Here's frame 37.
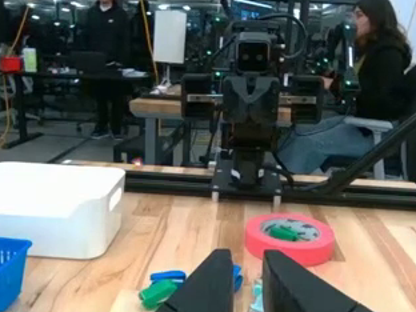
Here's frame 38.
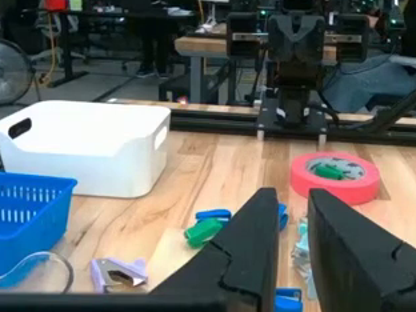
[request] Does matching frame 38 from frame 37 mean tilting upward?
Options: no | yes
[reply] no
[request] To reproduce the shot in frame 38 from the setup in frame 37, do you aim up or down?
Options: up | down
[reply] down
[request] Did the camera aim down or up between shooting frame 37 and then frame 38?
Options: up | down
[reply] down
